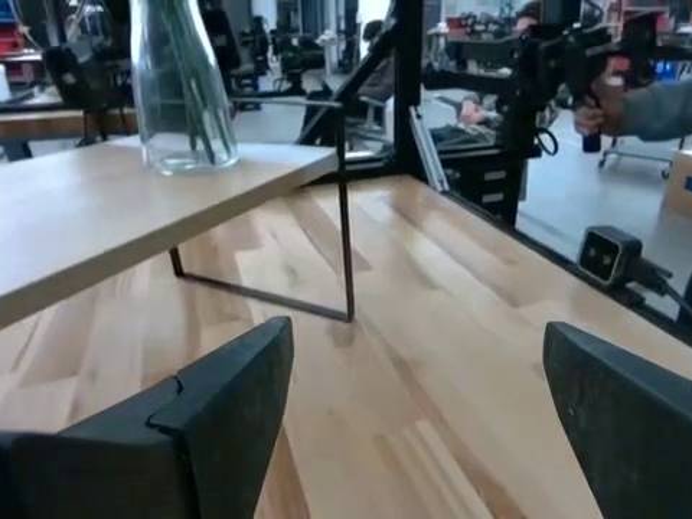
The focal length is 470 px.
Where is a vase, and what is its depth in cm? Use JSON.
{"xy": [180, 92], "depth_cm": 28.9}
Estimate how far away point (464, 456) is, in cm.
28.2
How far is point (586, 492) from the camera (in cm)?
25.9
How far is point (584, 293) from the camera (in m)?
0.450
